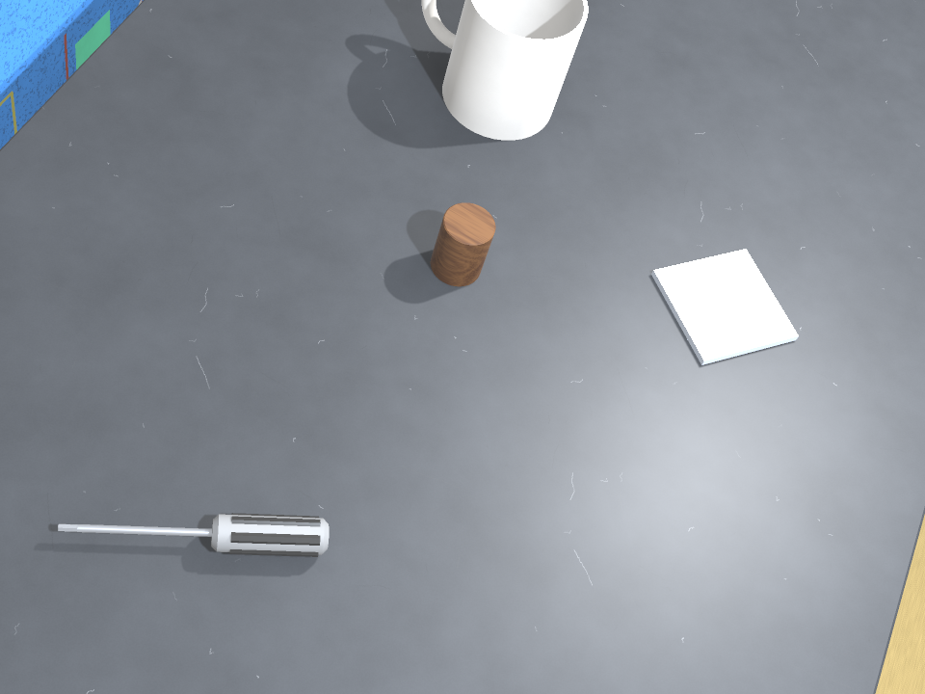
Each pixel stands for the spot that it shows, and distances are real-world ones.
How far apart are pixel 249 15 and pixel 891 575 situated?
22.60 inches

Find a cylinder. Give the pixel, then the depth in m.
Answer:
(462, 244), 0.836 m

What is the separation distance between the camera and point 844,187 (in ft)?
3.26

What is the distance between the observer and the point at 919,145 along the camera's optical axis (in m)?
1.03

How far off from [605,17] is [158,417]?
0.48 m

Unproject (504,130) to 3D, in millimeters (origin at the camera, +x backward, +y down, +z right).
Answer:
(-942, -150, 29)

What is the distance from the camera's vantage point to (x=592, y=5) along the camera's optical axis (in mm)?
1047

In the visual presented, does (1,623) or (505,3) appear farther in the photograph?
(505,3)

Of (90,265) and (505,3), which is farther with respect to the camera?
(505,3)

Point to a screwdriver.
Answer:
(242, 534)

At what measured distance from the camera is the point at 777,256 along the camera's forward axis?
37.10 inches

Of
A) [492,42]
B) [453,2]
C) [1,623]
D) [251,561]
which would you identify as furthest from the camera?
[453,2]

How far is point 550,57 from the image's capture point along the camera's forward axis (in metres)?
0.89

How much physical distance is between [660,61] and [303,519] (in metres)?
0.48

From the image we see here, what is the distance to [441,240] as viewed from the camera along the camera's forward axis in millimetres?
848

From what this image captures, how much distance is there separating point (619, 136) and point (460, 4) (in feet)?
0.53

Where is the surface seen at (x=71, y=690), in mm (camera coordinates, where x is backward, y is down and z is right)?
(-685, 173, -197)

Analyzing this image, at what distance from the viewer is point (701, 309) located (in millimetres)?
897

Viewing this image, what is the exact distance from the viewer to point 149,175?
872mm
